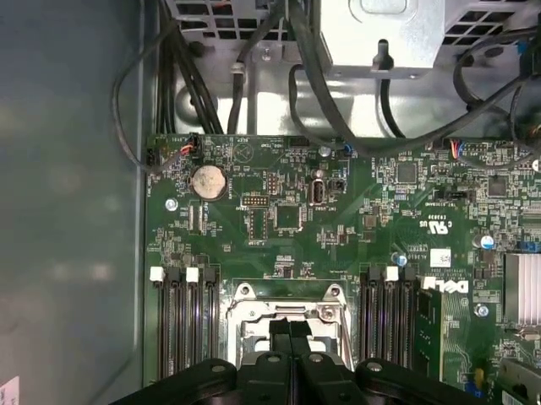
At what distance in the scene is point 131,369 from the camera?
0.196m

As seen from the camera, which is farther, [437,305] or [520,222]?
[520,222]

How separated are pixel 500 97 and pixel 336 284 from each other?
0.146 meters

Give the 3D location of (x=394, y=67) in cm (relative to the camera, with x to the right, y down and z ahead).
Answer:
(4.8, -5.4, 12.9)

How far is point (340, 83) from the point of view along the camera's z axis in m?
0.224

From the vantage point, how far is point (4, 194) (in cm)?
9.7

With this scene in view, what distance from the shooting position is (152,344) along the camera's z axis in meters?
0.207

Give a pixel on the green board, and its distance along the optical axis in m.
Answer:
[297, 211], 0.210 m

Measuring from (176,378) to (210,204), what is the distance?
12.3cm

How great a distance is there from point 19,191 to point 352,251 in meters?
0.172

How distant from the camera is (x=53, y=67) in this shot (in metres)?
0.120

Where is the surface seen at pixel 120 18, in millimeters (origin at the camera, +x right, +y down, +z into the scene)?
(-78, -98, 173)

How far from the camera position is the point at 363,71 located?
5.22 inches

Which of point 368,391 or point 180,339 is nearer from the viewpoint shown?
point 368,391

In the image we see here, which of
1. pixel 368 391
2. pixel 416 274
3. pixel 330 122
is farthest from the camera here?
pixel 416 274

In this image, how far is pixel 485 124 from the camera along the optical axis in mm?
224

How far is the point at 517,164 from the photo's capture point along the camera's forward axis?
207 mm

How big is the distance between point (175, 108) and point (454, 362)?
246mm
